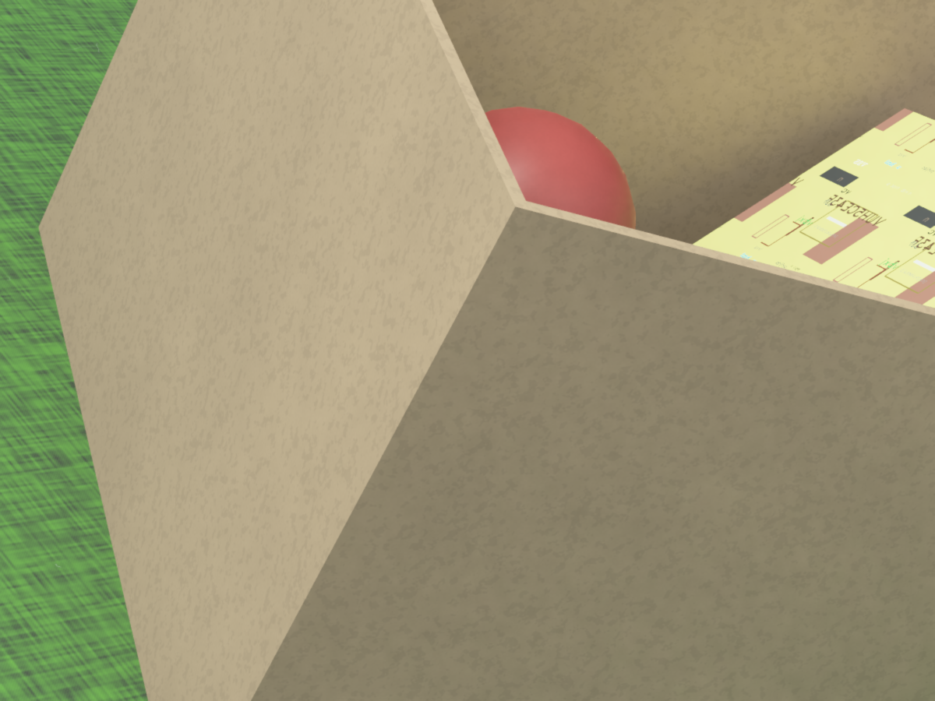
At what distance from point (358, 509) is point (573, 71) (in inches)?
13.25

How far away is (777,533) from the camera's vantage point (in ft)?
2.569

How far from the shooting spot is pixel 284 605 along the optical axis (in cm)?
76.5

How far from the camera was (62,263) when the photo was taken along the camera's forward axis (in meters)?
0.992

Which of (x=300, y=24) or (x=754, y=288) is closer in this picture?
(x=754, y=288)

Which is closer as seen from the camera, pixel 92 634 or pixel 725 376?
pixel 725 376

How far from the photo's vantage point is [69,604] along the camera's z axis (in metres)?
0.858

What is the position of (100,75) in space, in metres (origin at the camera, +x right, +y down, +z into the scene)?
(-0.147, -0.110, 1.139)

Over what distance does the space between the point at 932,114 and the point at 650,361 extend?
39.1 cm

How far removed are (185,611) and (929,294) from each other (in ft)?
0.906

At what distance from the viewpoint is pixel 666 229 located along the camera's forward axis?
1092mm

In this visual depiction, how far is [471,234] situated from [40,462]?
25.1 cm

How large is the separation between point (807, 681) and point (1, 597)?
0.239 metres

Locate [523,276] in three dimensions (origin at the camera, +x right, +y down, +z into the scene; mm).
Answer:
(14, -18, 706)

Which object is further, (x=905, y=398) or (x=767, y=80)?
(x=767, y=80)

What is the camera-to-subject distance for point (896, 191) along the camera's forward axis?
1.013 metres

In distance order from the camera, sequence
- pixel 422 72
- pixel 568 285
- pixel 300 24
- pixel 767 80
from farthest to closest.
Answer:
1. pixel 767 80
2. pixel 300 24
3. pixel 422 72
4. pixel 568 285

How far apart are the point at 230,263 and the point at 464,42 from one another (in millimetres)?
199

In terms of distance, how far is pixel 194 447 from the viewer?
2.777 ft

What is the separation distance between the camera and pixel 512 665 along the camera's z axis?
789mm

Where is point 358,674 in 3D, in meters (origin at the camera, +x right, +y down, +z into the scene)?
(-0.030, 0.088, 0.776)

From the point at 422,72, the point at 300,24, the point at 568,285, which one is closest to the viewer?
the point at 568,285

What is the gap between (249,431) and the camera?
2.662 feet
